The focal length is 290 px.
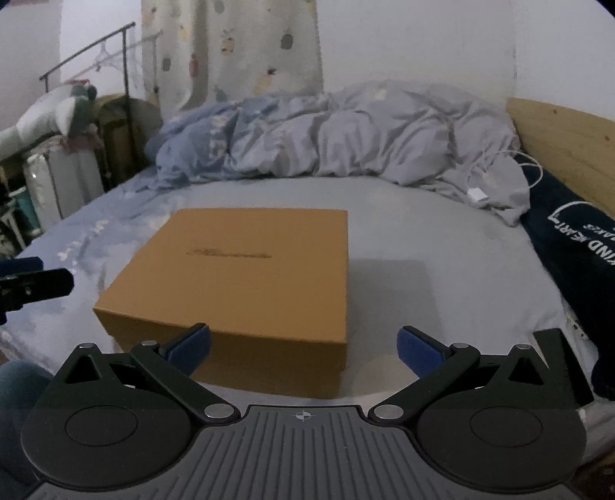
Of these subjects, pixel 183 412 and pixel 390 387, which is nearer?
pixel 183 412

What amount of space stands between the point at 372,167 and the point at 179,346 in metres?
0.96

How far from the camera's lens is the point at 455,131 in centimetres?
92.9

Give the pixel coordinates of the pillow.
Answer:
(568, 246)

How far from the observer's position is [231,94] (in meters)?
1.36

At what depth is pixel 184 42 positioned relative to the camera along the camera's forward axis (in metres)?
1.19

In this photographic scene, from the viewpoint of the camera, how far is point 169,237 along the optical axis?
395 millimetres

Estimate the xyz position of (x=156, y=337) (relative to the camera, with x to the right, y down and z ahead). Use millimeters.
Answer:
(-163, 86, 278)

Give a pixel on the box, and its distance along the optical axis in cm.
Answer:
[238, 269], 32.9 cm

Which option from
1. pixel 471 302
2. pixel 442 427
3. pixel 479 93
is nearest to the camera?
pixel 442 427

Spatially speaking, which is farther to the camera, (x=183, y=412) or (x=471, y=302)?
(x=471, y=302)

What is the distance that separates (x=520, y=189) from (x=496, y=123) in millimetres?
407

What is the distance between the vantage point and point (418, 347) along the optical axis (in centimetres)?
10.8

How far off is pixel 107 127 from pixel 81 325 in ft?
4.68

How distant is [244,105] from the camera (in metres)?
1.27

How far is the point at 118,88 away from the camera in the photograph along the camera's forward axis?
4.330 feet

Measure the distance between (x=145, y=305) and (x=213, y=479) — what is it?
11.45 inches

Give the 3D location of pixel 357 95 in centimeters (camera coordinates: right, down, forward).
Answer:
(22.5, -70.8, 111.0)

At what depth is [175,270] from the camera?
33.1cm
